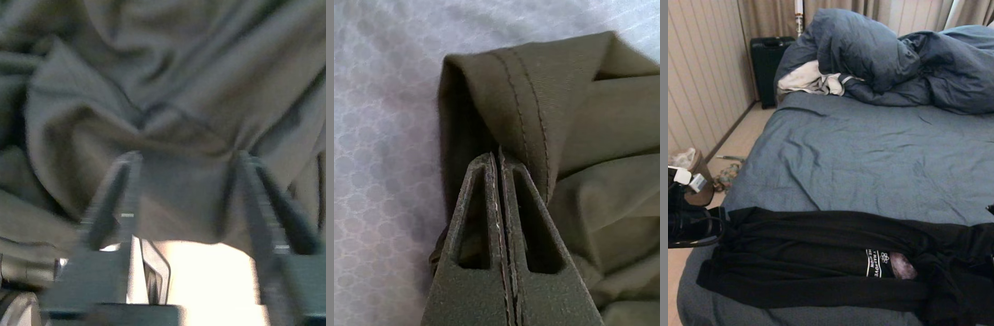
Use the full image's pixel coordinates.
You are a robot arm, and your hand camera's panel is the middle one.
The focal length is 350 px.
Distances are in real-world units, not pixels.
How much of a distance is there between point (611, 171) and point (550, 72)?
62 mm

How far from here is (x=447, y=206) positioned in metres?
0.142

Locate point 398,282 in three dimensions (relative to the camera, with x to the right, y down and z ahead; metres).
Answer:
(-0.043, 0.052, 0.144)

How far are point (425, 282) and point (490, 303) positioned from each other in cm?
8.3

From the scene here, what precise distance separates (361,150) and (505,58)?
0.214ft

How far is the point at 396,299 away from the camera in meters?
0.146

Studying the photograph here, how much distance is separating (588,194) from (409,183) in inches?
3.05

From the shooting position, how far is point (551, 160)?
4.71 inches

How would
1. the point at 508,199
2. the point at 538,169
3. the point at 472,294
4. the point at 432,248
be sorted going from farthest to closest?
the point at 432,248 > the point at 538,169 > the point at 508,199 > the point at 472,294

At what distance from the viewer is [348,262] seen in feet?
0.446

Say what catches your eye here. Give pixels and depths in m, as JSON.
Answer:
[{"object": "garment", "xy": [655, 167], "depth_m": 0.168}]

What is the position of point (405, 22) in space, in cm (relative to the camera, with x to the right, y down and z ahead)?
(-3.6, -5.5, 13.4)

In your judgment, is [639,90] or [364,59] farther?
[639,90]

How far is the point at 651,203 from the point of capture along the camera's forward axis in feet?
0.572

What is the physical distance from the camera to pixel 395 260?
0.141 metres

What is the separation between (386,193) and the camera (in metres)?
0.136

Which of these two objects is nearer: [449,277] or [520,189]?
[449,277]

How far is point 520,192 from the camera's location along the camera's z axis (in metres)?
0.106
